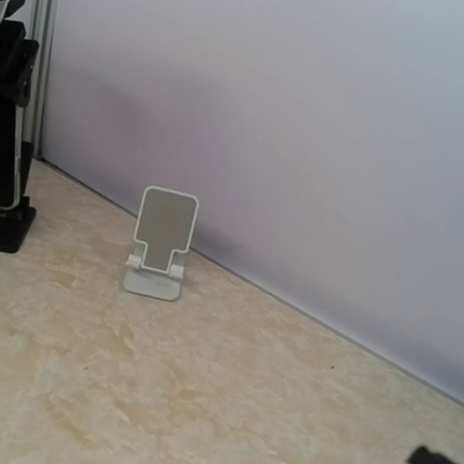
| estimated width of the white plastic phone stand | 6 cm |
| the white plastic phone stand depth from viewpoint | 58 cm |
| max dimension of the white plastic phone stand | 12 cm |
